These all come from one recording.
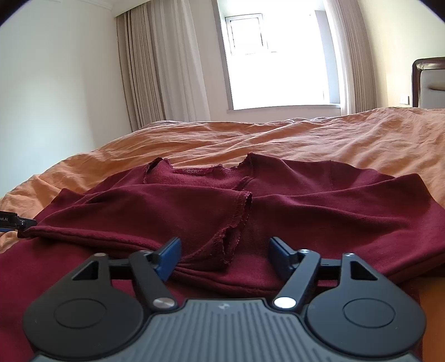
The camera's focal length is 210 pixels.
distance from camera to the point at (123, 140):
1.7 feet
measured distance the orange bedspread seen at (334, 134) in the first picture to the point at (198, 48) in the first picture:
8.2 feet
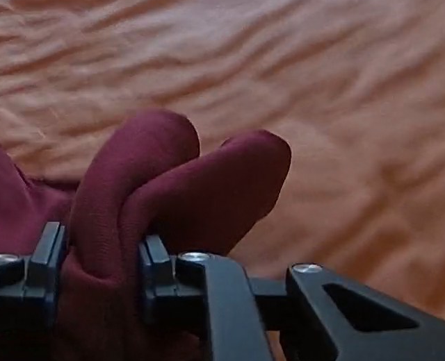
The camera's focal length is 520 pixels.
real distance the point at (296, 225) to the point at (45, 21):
1.7 feet
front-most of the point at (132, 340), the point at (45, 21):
the point at (132, 340)
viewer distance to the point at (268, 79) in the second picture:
1.5 feet
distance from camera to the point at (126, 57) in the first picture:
7.2 feet
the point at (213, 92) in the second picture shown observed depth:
1.5 feet
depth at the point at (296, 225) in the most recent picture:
1.0 feet
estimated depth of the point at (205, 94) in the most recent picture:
1.5 feet
